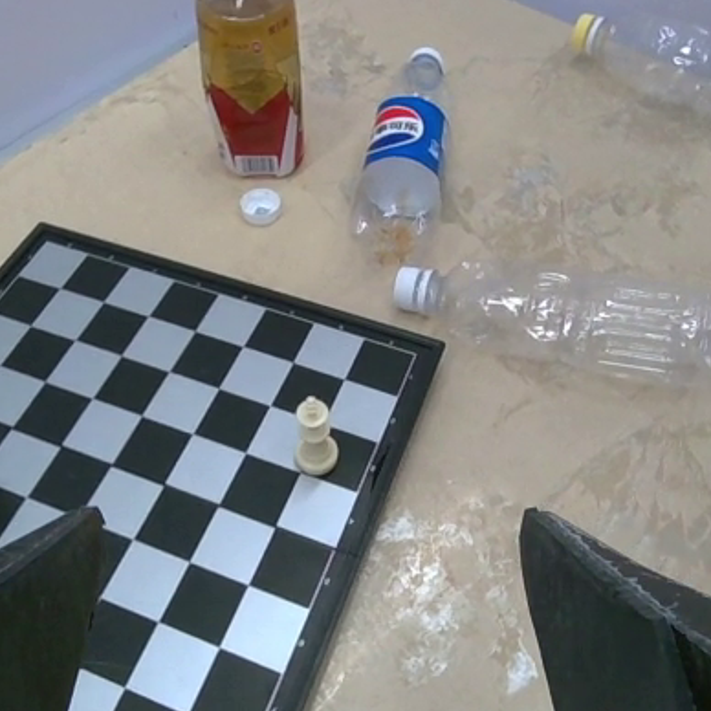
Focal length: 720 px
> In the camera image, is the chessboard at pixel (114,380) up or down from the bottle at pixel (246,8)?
down
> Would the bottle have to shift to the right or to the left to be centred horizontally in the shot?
right
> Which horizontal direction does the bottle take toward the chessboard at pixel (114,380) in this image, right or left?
left
